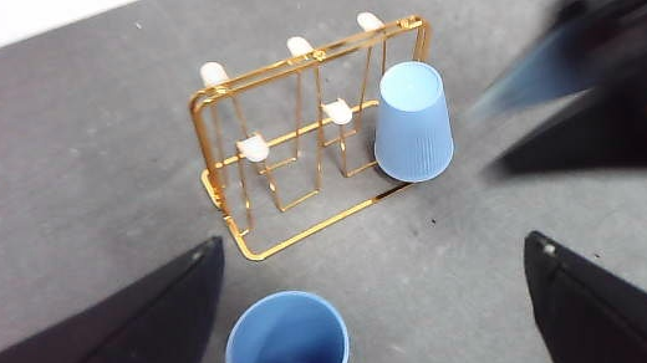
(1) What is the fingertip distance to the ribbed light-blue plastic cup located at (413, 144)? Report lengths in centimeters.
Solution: 39.7 centimeters
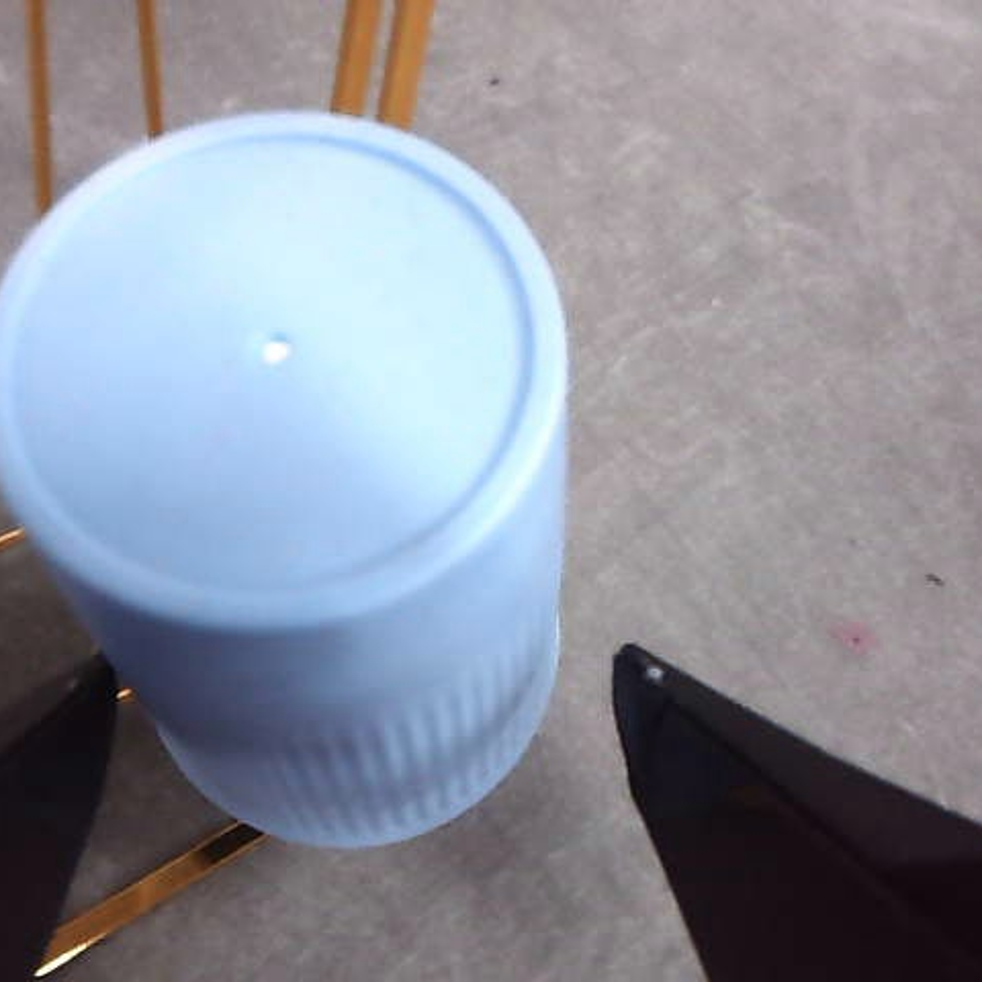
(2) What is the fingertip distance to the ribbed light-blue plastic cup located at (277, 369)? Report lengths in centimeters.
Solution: 6.0 centimeters
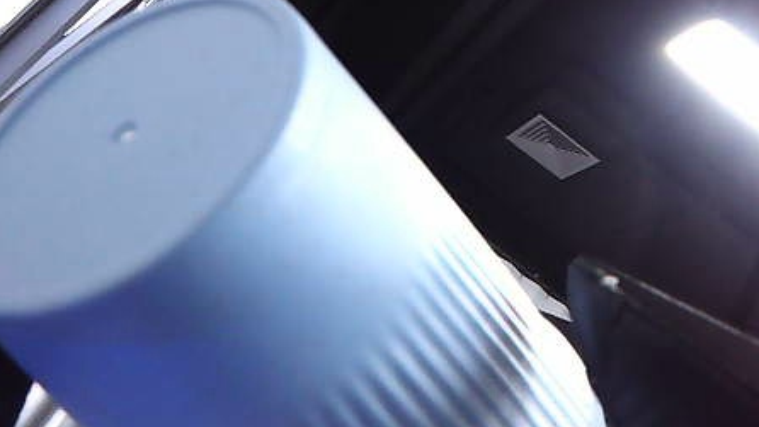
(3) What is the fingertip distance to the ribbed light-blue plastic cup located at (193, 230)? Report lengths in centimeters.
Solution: 5.2 centimeters
